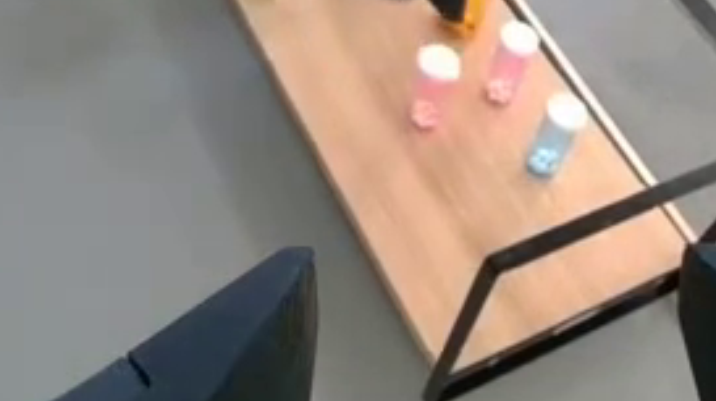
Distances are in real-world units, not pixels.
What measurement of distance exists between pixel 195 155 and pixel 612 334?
31.0 cm

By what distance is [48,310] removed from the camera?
538 mm

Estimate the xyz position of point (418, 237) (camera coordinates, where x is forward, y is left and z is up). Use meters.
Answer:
(0.539, -0.039, -0.022)

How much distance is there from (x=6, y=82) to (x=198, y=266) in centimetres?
20.4

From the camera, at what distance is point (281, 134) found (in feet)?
2.057

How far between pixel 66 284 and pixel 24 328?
35 millimetres

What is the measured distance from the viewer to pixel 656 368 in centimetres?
55.4

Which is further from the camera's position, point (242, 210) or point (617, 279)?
point (242, 210)

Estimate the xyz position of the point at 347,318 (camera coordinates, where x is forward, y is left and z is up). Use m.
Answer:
(0.553, 0.005, -0.074)

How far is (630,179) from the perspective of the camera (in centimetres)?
58.0

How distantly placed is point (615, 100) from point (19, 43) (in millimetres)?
1440

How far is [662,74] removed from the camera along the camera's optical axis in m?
1.894

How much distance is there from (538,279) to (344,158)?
148mm

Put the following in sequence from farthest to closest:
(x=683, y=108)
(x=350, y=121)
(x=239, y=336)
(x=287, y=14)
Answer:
(x=683, y=108) → (x=287, y=14) → (x=350, y=121) → (x=239, y=336)

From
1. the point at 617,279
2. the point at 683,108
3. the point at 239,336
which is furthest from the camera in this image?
the point at 683,108

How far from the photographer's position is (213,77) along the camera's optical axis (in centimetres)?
65.0

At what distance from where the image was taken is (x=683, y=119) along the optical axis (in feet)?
5.977

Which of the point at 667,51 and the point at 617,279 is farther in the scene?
the point at 667,51

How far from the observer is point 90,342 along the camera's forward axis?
20.87 inches

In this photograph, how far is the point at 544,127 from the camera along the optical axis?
543 mm

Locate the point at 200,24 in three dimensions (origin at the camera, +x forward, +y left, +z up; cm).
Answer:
(67.7, 12.1, 13.8)

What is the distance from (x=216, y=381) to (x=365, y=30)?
57.5 cm

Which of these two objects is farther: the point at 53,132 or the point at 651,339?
the point at 53,132
